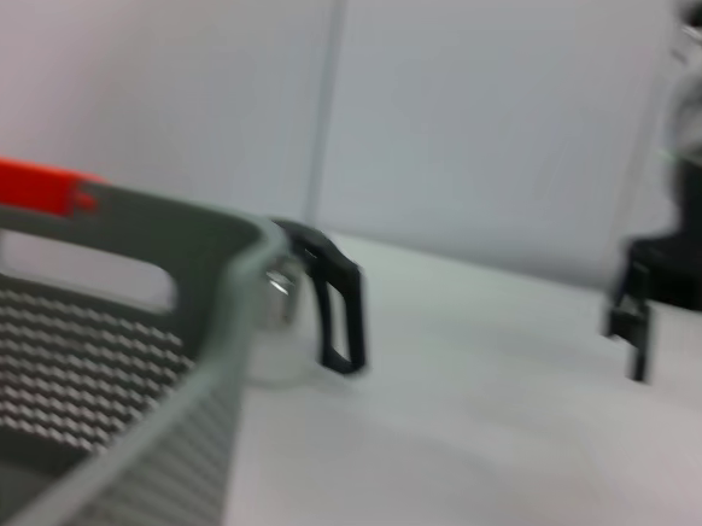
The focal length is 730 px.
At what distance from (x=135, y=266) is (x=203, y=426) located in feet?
1.295

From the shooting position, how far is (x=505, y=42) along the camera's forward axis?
0.877m

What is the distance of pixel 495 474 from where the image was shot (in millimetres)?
514

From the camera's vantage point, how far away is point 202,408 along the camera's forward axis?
0.948ft

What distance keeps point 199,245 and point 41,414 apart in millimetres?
153

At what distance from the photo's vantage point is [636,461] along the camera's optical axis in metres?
0.554

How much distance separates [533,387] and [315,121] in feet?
1.559

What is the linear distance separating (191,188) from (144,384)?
1.152 feet

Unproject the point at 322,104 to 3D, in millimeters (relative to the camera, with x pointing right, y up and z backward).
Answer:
(-37, 209, -965)

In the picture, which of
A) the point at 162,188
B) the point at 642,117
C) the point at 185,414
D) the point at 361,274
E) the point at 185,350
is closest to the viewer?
the point at 185,414

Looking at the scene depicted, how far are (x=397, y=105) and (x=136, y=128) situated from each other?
1.353 feet

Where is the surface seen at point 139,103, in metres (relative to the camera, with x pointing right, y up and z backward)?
(-0.175, 0.132, -0.606)

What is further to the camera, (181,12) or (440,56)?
(440,56)

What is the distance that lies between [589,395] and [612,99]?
0.386 metres

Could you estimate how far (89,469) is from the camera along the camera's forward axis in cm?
21.2

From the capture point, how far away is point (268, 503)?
1.487ft

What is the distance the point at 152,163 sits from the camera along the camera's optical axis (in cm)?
64.7

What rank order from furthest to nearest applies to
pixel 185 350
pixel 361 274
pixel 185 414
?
pixel 361 274 > pixel 185 350 > pixel 185 414

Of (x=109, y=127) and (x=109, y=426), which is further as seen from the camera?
(x=109, y=127)

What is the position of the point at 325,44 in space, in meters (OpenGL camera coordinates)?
(-0.032, 0.274, -0.919)

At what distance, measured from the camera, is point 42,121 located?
1.680ft

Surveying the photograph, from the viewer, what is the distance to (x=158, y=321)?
0.385m

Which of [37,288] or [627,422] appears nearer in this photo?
[37,288]
